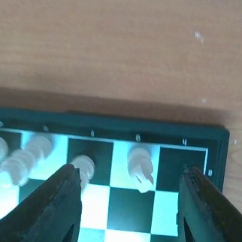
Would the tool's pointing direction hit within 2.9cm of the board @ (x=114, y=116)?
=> No.
